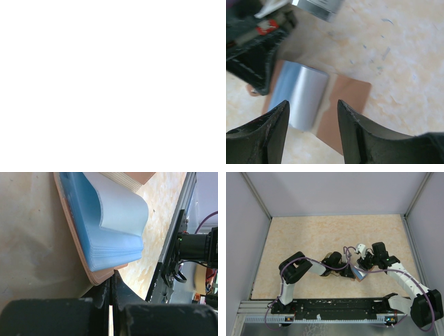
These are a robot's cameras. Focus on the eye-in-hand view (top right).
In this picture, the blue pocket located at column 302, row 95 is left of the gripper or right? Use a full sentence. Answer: To center on the blue pocket located at column 302, row 95, the arm must translate left.
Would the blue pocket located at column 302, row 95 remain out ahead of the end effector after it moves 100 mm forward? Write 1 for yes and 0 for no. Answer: 0
